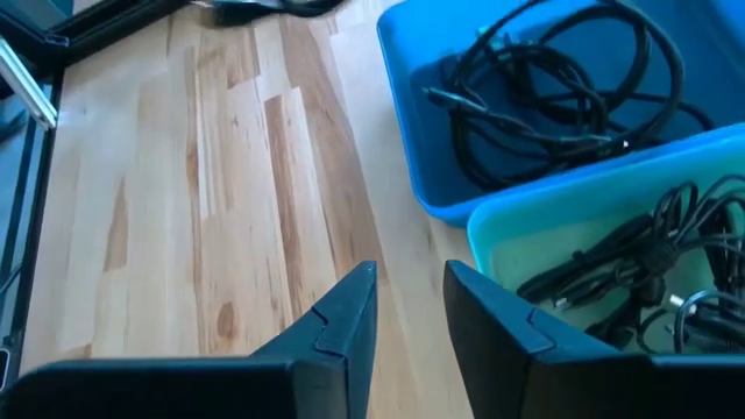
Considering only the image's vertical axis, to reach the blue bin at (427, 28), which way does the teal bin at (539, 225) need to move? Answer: Up.
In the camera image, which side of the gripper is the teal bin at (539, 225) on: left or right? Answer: Right.
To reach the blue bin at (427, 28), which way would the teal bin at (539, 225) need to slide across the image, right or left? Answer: Left.
